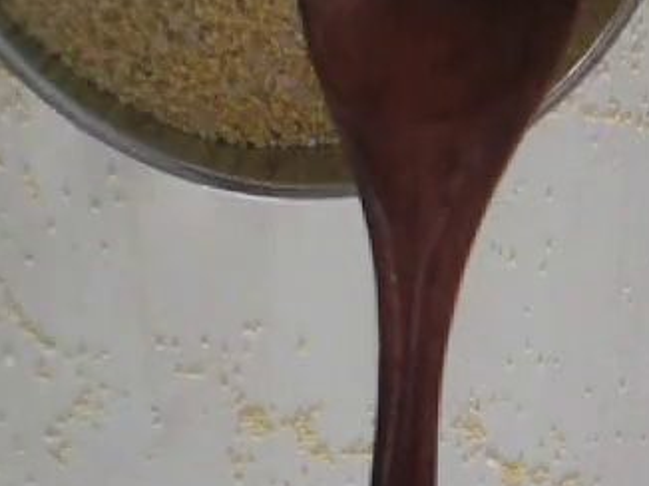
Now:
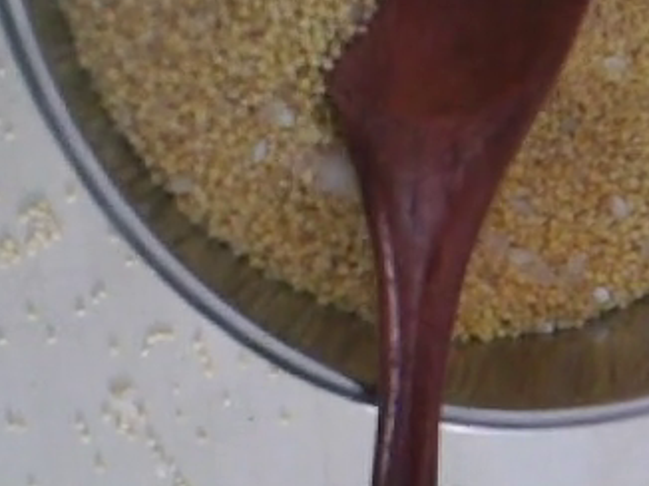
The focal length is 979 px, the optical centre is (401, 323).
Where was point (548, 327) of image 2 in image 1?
[311, 142]
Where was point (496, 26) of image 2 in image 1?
moved
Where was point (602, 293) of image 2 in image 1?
hidden
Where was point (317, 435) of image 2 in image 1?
[134, 265]
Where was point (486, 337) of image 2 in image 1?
[260, 145]
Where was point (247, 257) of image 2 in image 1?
[59, 58]
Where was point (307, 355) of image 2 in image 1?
[103, 123]
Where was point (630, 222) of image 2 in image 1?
hidden
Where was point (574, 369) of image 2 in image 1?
[325, 167]
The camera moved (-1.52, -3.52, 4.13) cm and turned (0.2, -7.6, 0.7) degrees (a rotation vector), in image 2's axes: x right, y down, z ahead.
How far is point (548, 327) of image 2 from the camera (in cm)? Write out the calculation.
Same point in image 1: (311, 142)
Lens distortion: small
Without the rotation = (311, 142) rotated by (-0.2, 7.6, -0.7) degrees = (439, 146)
Parallax in y = 146 - 327 = -181 px
Pixels from centre = 146 - 323 = -177 px
Depth = (focal length * move down - pixels from centre * move ahead) / parallax = (979 * (-3.52) - (-177) * 4.13) / (-181) = (-3446.08 - (-731.01)) / (-181) = -2715.07 / (-181) = 15.0 cm
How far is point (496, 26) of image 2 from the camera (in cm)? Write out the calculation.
Same point in image 1: it moved, so can't triangulate
Depth: about 11.0 cm
